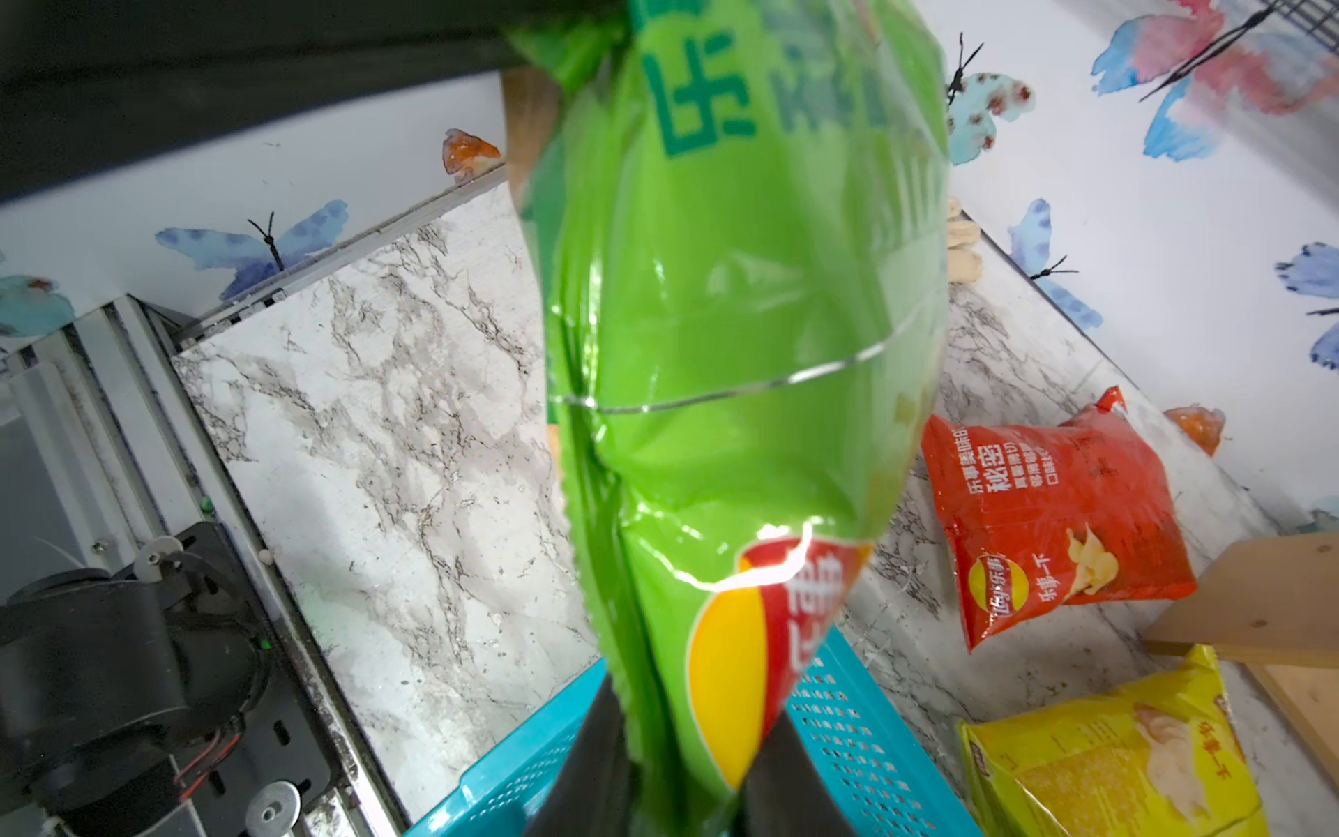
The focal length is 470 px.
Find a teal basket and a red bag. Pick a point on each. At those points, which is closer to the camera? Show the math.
Teal basket: pixel (890, 792), depth ~ 27.7 cm
Red bag: pixel (1053, 501), depth ~ 34.2 cm
Comparison: 27.7 < 34.2
Closer to the camera: teal basket
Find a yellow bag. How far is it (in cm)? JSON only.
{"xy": [1127, 762], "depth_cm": 29.5}
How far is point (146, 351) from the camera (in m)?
0.380
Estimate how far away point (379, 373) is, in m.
0.399
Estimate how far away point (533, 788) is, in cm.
30.6
